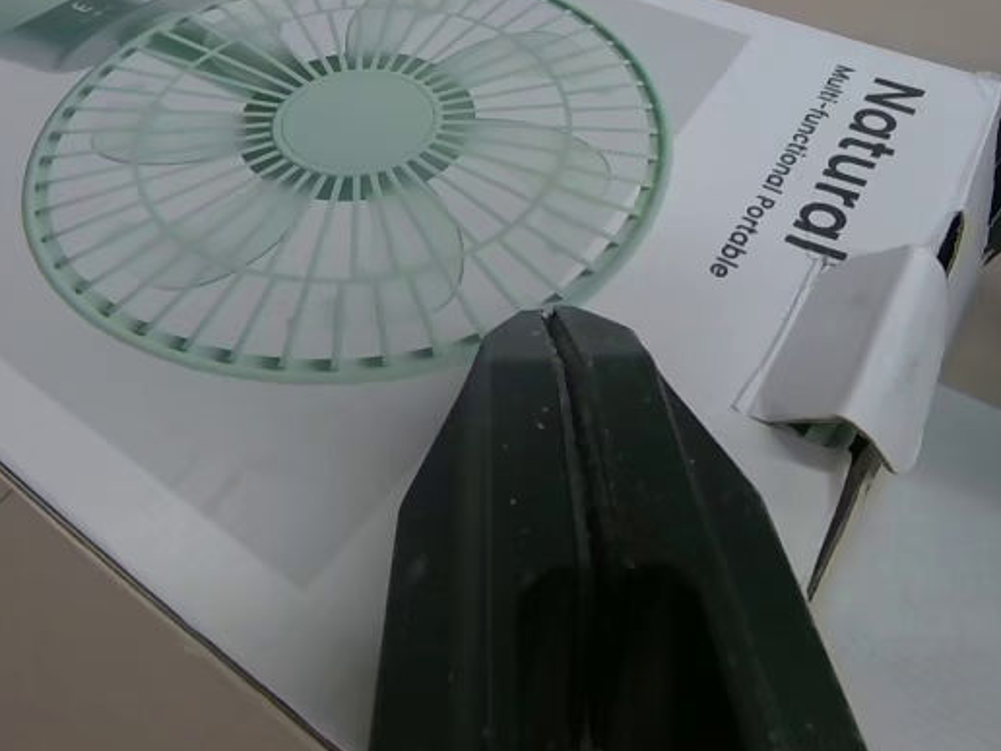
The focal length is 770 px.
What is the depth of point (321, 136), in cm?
13.6
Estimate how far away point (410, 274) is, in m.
0.114
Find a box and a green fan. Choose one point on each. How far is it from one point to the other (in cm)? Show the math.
Box: at (249, 138), depth ≈ 13.7 cm
Green fan: at (326, 173), depth ≈ 12.9 cm
Gap across the image ≈ 1.8 cm
Depth gap = 13.7 - 12.9 = 0.8 cm
Straight-line distance = √(gap across the image² + depth gap²) = √(1.8² + 0.8²) = 2.0 cm
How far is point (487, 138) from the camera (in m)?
0.136
